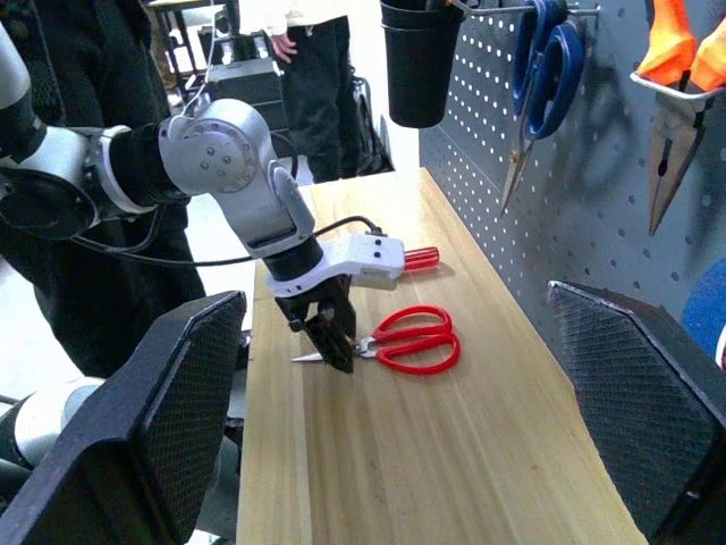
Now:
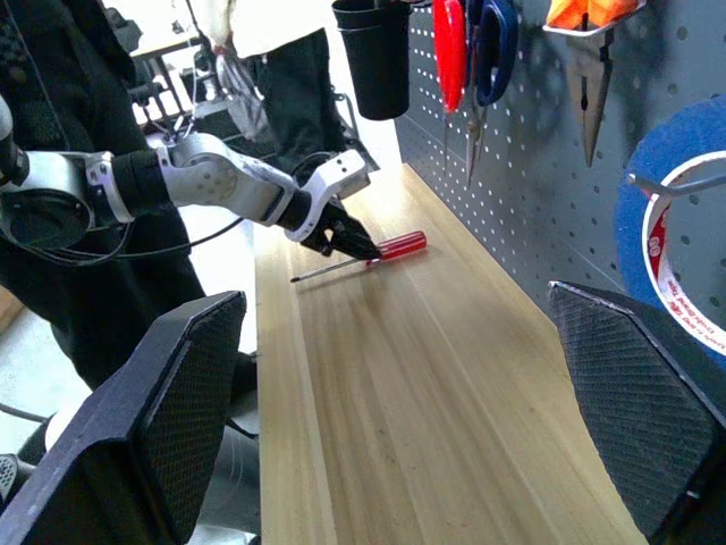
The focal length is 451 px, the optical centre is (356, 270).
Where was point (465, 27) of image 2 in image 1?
[528, 52]
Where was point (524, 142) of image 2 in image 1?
[568, 183]
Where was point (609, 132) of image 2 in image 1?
[677, 199]
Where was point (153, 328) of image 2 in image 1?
on the gripper
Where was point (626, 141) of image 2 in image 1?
[697, 213]
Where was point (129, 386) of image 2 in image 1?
on the gripper
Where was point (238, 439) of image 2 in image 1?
hidden
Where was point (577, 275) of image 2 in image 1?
hidden
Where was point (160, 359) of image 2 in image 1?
on the gripper
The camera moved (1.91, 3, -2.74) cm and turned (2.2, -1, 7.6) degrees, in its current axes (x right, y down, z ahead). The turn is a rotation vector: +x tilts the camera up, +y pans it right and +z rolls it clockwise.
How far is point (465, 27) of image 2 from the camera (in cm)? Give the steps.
In image 1: (528, 52)
Lens distortion: small
Without the rotation = (528, 52) rotated by (-2.2, 1, -7.6) degrees = (505, 51)
Shift in x = 505 - 465 = 40 px
Pixels from centre = 505 - 356 = 149 px
Depth = (focal length · move right - pixels from centre · move ahead) / shift = (451 · 1.91 - 149 · (-2.74)) / 40 = (861.41 - (-408.26)) / 40 = 1269.67 / 40 = 31.7 cm
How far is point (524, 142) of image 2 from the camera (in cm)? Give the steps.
In image 1: (568, 183)
Lens distortion: small
Without the rotation = (568, 183) rotated by (-2.2, 1, -7.6) degrees = (564, 172)
Shift in x = 564 - 524 = 40 px
Pixels from centre = 564 - 356 = 208 px
Depth = (focal length · move right - pixels from centre · move ahead) / shift = (451 · 1.91 - 208 · (-2.74)) / 40 = (861.41 - (-569.92)) / 40 = 1431.33 / 40 = 35.8 cm
